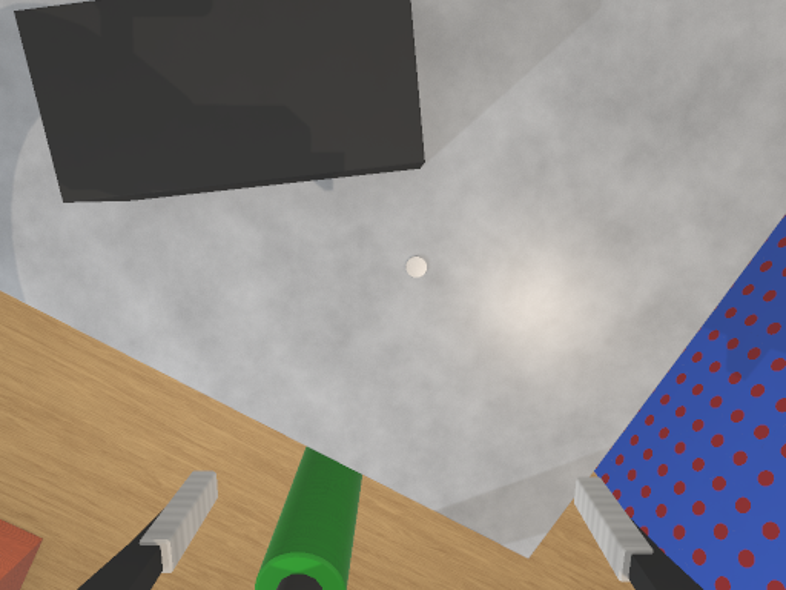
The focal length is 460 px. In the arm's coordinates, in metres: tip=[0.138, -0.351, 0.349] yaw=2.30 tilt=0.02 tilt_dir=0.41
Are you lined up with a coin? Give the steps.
Coin: at (416, 266)
Spot straight below the gripper: (399, 286)
Error right in the image ≈ 0.014 m
Error up in the image ≈ 0.017 m
Image right, in the arm's axes = (cos(yaw), sin(yaw)) = (cos(2.30), sin(2.30)) = (-0.666, 0.746)
Image up, in the arm's axes = (-sin(yaw), cos(yaw)) = (-0.746, -0.666)
Move = error right × image right + error up × image up = 0.014 × (-0.666, 0.746) + 0.017 × (-0.746, -0.666) = (-0.022, -0.001) m
New position = tip + move = (0.138, -0.351) + (-0.022, -0.001) = (0.116, -0.352) m
Distance to move = √((-0.022)² + (-0.001)²) = 0.022 m
Lined up (within 0.02 m)? 0.022 ≥ 0.02, so no
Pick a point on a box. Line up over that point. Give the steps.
Box: at (221, 92)
Spot straight below the gripper: (399, 286)
Error right in the image ≈ -0.114 m
Error up in the image ≈ 0.139 m
Image right, in the arm's axes = (cos(yaw), sin(yaw)) = (cos(2.30), sin(2.30)) = (-0.666, 0.746)
Image up, in the arm's axes = (-sin(yaw), cos(yaw)) = (-0.746, -0.666)
Move = error right × image right + error up × image up = -0.114 × (-0.666, 0.746) + 0.139 × (-0.746, -0.666) = (-0.028, -0.178) m
New position = tip + move = (0.138, -0.351) + (-0.028, -0.178) = (0.110, -0.529) m
Distance to move = √((-0.028)² + (-0.178)²) = 0.180 m
Lined up already (within 0.02 m)? 0.180 ≥ 0.02, so no
